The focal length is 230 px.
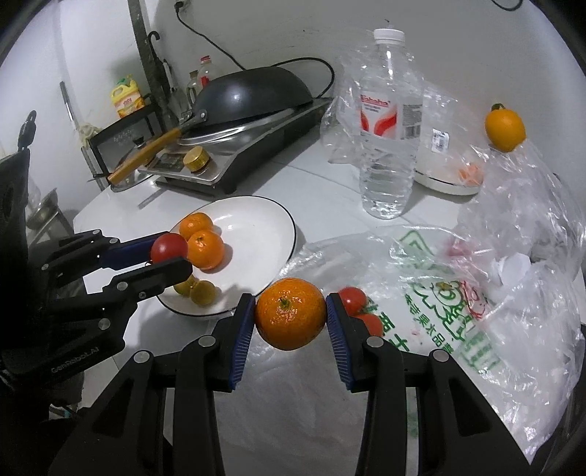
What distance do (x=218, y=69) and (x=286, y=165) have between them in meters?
0.48

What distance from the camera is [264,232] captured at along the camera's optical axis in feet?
0.91

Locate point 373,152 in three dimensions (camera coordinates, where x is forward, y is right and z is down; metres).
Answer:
(0.222, 0.091, -0.094)

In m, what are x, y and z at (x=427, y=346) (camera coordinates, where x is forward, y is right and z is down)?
(0.153, 0.120, 0.094)

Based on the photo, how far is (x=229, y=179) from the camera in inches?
13.66

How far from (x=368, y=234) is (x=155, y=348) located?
0.25 m

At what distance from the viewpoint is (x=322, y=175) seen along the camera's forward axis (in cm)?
36.8

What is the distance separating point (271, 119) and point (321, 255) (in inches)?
12.39

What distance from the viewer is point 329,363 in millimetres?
164

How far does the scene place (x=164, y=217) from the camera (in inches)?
14.41

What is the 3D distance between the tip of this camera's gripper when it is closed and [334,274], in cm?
8.0

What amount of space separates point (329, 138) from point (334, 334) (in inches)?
13.49

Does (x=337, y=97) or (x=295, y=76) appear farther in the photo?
(x=295, y=76)

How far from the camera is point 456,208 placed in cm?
26.3

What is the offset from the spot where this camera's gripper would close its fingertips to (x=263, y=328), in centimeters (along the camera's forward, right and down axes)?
(-2.2, -1.4, 0.8)

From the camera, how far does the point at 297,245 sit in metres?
0.26

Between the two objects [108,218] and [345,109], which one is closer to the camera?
[345,109]

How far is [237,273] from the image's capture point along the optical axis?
24.0cm

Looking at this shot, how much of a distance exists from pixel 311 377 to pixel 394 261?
0.13 metres

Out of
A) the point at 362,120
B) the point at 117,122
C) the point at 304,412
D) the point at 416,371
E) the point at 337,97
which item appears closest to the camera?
the point at 416,371

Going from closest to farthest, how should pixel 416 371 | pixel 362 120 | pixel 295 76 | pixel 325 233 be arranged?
pixel 416 371 → pixel 362 120 → pixel 325 233 → pixel 295 76

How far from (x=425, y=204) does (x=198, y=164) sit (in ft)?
1.09

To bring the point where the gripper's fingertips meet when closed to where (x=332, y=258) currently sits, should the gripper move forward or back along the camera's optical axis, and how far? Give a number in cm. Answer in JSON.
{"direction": "forward", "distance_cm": 5.5}

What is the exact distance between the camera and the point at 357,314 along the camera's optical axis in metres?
0.17

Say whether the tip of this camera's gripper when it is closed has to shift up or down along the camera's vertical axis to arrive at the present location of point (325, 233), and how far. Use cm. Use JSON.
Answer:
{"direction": "up", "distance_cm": 4.4}

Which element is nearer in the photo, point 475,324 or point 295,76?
point 475,324

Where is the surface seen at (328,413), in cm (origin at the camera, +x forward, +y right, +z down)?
(13.3, 3.0, 13.3)
